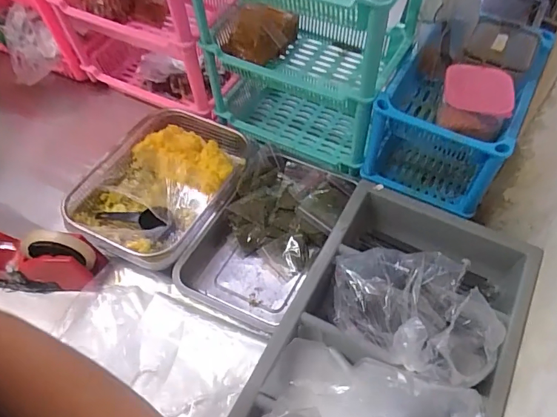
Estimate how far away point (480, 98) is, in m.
0.591
